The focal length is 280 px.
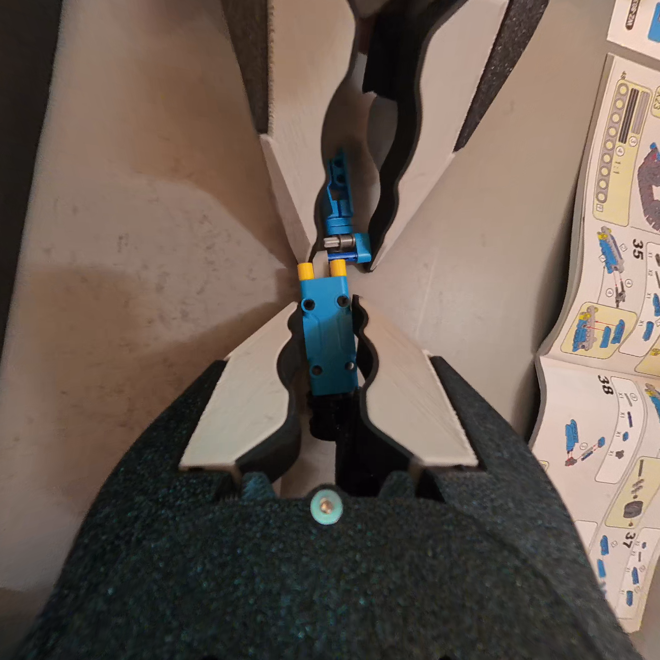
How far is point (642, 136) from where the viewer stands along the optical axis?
170mm

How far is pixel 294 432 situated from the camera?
0.244ft

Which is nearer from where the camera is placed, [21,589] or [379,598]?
[379,598]

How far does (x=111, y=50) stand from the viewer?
13.6 cm

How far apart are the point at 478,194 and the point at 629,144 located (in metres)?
0.101

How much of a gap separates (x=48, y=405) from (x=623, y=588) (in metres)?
0.386

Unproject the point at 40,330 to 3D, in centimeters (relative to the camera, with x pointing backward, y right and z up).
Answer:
(-14.2, -14.8, 0.0)

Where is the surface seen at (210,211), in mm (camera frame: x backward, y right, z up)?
(-147, -63, 63)

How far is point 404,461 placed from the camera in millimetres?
64

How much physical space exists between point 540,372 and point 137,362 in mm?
236

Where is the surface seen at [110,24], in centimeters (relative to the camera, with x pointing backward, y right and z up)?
(-13.5, -10.7, 14.9)

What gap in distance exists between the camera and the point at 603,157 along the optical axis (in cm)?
16.8

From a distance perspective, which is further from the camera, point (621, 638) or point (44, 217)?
point (44, 217)

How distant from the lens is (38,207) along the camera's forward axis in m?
0.137

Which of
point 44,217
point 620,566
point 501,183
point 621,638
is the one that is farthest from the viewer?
point 620,566

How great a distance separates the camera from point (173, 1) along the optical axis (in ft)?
0.451

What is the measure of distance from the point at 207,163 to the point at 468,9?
12.3 cm

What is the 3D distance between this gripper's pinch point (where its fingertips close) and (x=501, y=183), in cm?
12.7

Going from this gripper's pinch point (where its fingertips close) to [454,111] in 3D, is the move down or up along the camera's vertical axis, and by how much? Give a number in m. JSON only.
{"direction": "up", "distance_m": 0.064}

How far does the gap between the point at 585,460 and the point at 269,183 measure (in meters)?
0.253

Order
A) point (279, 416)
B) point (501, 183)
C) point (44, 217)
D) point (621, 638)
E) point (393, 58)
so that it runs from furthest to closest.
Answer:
point (501, 183)
point (44, 217)
point (393, 58)
point (279, 416)
point (621, 638)

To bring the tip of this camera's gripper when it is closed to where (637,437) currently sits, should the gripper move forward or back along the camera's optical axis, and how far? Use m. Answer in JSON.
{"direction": "forward", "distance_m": 0.021}

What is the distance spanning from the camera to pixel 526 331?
0.574 feet

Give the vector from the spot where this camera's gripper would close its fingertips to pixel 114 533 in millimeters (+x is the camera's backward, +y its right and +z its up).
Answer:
(101, -39, -53)

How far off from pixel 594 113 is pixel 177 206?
0.250 m

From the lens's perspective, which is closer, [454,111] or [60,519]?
[454,111]

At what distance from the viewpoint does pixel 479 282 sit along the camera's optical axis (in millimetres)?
169
